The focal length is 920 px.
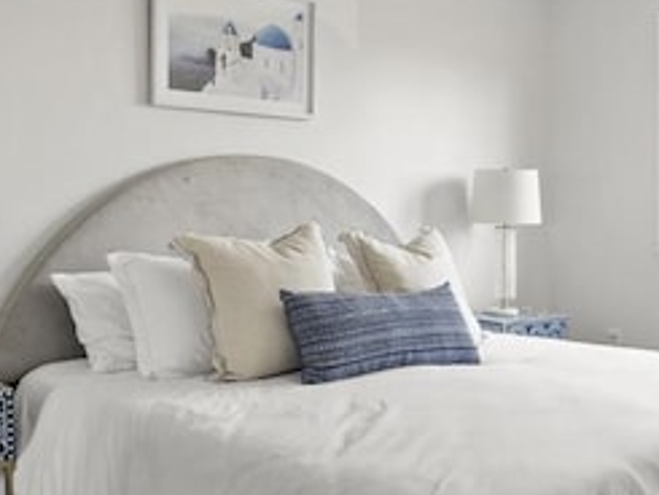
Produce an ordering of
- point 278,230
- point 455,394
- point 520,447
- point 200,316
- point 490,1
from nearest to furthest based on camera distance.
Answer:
point 520,447
point 455,394
point 200,316
point 278,230
point 490,1

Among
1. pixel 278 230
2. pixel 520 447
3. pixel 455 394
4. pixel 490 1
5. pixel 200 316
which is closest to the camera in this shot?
pixel 520 447

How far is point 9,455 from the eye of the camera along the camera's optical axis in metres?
2.89

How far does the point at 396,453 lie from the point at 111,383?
1146mm

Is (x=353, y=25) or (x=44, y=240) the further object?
(x=353, y=25)

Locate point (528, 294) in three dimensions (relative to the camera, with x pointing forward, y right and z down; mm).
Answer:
(5330, 1164, 270)

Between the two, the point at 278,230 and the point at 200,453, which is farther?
the point at 278,230

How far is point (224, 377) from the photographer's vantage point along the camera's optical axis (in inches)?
114

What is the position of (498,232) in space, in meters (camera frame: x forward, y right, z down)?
(5.11, 0.95, -0.09)

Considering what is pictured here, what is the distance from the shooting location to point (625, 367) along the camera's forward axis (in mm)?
2981

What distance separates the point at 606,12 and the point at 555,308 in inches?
68.1

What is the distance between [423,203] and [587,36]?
1.46m

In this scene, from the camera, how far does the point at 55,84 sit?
3.40 metres

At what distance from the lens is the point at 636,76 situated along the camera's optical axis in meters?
4.91

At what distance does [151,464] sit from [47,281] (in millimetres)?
1126

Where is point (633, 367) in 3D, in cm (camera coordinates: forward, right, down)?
(298, 99, 39)

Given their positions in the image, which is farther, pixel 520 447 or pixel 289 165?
pixel 289 165

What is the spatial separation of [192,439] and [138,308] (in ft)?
2.71

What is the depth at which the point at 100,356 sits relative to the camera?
10.3 ft

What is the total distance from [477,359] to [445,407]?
727 mm

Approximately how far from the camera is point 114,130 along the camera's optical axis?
3562 millimetres

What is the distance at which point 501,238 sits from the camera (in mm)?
5115

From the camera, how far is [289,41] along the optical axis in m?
4.04
